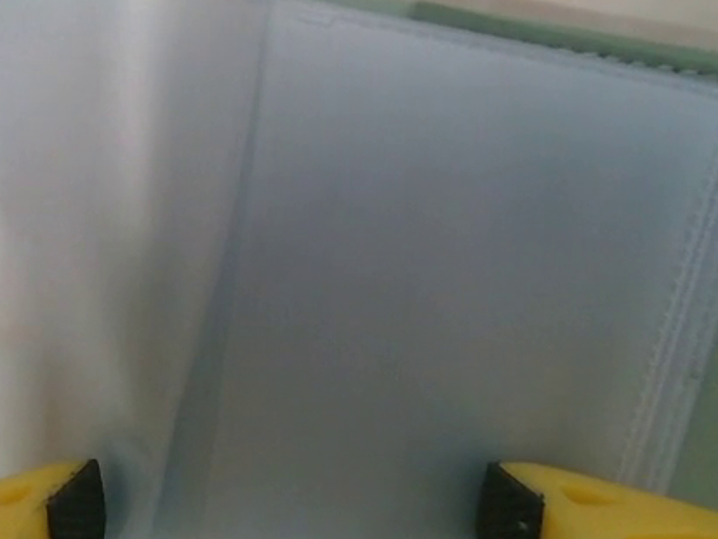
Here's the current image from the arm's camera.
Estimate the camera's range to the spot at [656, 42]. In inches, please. 3.5
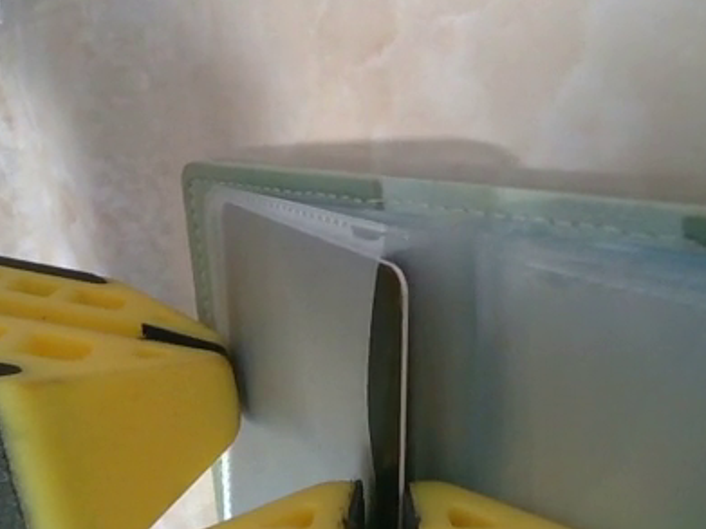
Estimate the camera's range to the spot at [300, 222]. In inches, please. 4.5
